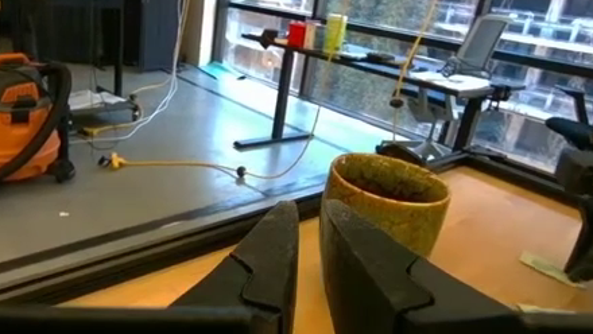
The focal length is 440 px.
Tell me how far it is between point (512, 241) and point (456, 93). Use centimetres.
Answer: 166.7
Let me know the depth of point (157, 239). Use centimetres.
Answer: 40.5
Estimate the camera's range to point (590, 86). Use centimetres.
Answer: 307.3
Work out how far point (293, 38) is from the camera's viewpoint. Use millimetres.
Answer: 2751
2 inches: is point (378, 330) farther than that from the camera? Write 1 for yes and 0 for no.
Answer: 1
